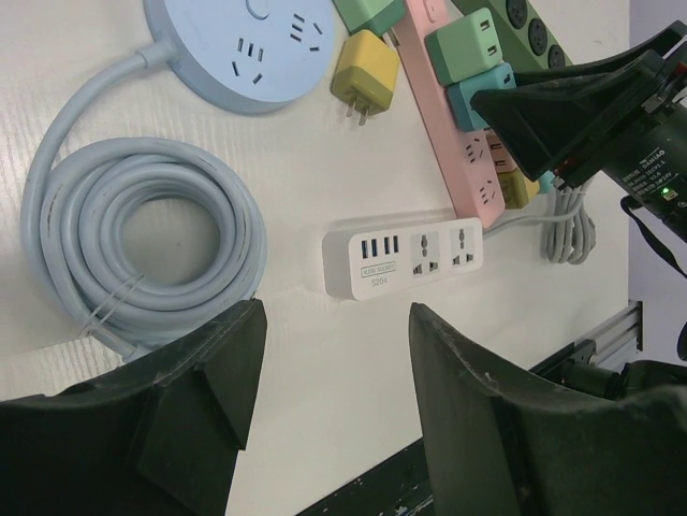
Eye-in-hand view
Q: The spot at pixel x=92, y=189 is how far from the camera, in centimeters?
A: Approx. 18.6 centimeters
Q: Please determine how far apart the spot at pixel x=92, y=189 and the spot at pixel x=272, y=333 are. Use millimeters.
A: Approx. 145 millimeters
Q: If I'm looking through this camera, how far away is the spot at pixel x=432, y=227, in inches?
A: Approx. 13.4 inches
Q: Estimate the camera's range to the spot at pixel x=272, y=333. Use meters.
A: Approx. 0.289 meters
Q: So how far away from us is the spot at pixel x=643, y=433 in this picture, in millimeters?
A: Approx. 35 millimeters
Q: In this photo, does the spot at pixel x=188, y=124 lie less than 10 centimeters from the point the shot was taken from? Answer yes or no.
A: No
